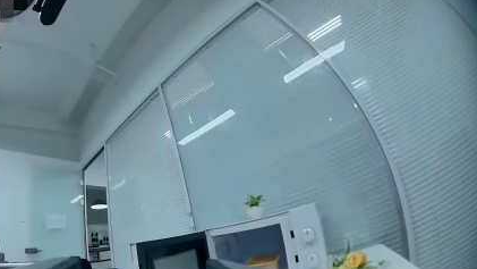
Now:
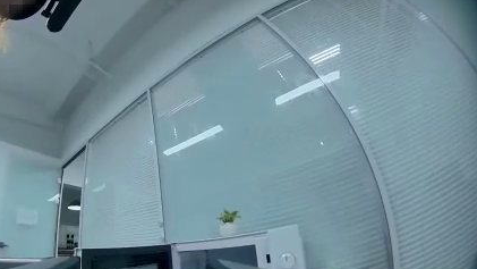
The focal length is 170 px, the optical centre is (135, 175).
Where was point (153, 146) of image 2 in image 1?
[171, 139]
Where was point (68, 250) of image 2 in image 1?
[95, 248]
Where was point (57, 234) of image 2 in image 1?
[86, 234]
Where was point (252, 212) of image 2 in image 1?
[273, 194]
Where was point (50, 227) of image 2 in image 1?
[78, 228]
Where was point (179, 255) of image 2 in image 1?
[213, 240]
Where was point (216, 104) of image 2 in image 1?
[229, 95]
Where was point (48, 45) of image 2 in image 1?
[52, 54]
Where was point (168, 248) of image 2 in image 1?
[202, 234]
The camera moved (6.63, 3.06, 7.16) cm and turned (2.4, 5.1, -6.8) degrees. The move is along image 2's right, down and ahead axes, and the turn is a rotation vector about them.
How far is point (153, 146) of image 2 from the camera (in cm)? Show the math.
Same point in image 1: (171, 139)
Lens distortion: small
Corrected for the turn = (171, 139) rotated by (-2.4, -5.1, 6.8) degrees = (159, 150)
Disparity in x = 159 - 153 = 6 px, too small to triangulate
Estimated depth ≈ 126.5 cm
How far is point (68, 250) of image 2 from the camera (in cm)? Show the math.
Same point in image 1: (95, 248)
Lens distortion: too large to triangulate
Estimated depth ≈ 234.7 cm
